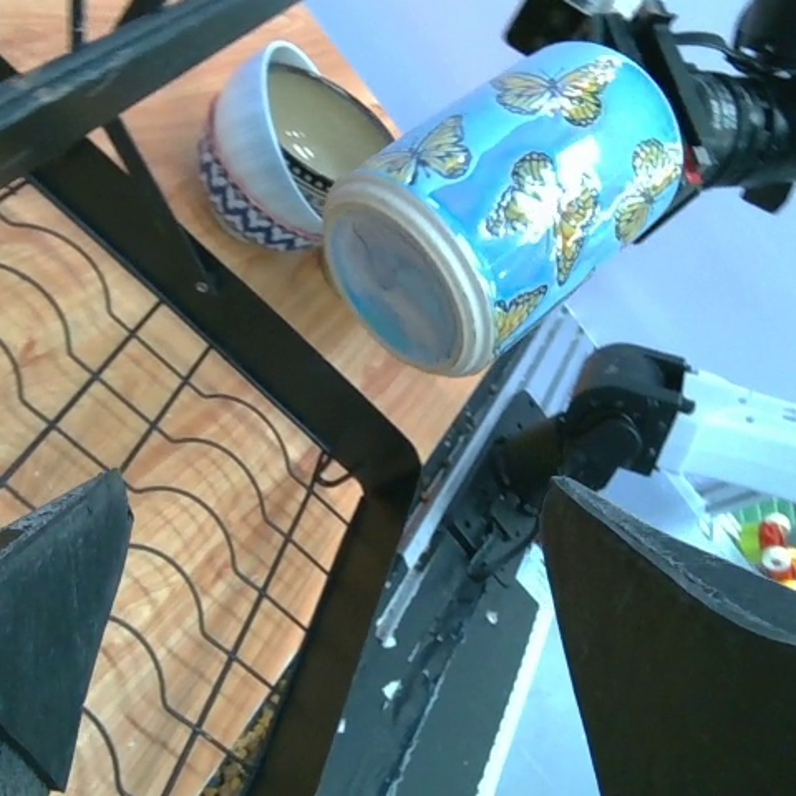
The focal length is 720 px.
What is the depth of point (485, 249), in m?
0.23
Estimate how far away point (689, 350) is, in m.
0.78
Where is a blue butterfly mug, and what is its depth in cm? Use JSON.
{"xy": [486, 211], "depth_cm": 23.1}
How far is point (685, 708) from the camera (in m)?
0.09
